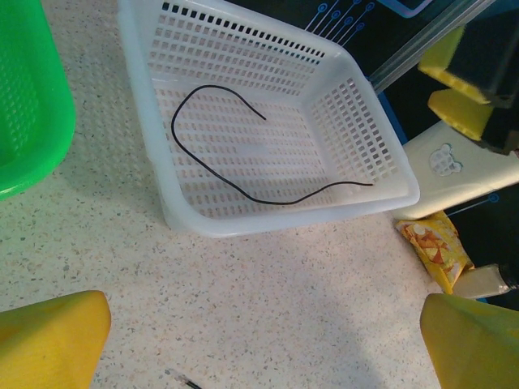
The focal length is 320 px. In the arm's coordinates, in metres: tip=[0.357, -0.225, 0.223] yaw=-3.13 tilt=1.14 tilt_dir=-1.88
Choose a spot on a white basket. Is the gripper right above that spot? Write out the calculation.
White basket: at (327, 133)
Spot straight below the gripper: (111, 359)
Gap right in the image ≈ 0.235 m
Gap up in the image ≈ 0.329 m
Image right, in the arm's axes = (cos(yaw), sin(yaw)) = (cos(-3.13), sin(-3.13)) = (-1.000, -0.012)
Image up, in the arm's axes = (-sin(yaw), cos(yaw)) = (0.012, -1.000)
Move = gap right × image right + gap up × image up = 0.235 × (-1.000, -0.012) + 0.329 × (0.012, -1.000) = (-0.231, -0.332) m
Goal = tip + move = (0.357, -0.225) + (-0.231, -0.332) = (0.126, -0.557) m
Distance to move = √((-0.231)² + (-0.332)²) = 0.404 m
Lined up (within 0.02 m)? 0.404 ≥ 0.02, so no
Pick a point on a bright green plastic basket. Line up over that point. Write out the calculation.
Bright green plastic basket: at (36, 105)
Spot straight below the gripper: (111, 359)
Gap right in the image ≈ -0.100 m
Gap up in the image ≈ 0.141 m
Image right, in the arm's axes = (cos(yaw), sin(yaw)) = (cos(-3.13), sin(-3.13)) = (-1.000, -0.012)
Image up, in the arm's axes = (-sin(yaw), cos(yaw)) = (0.012, -1.000)
Move = gap right × image right + gap up × image up = -0.100 × (-1.000, -0.012) + 0.141 × (0.012, -1.000) = (0.102, -0.140) m
Goal = tip + move = (0.357, -0.225) + (0.102, -0.140) = (0.459, -0.365) m
Distance to move = √(0.102² + (-0.140)²) = 0.173 m
Lined up before the move (within 0.02 m)? 0.173 ≥ 0.02, so no
